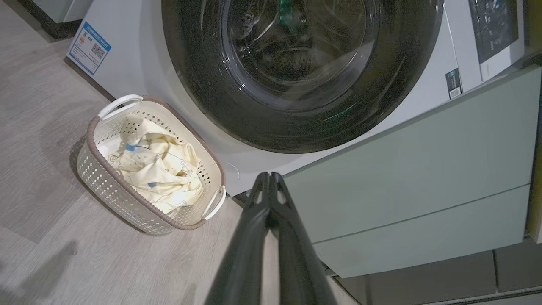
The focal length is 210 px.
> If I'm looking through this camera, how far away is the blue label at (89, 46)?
Depth: 444 mm.
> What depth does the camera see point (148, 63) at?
Looks like 451 mm.
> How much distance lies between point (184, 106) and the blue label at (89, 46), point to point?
roughly 239 mm
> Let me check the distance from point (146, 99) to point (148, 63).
79 mm or so.
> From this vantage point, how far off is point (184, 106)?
That's 508 mm.
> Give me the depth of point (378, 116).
That's 416 mm.
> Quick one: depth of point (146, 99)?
The depth is 459 mm.
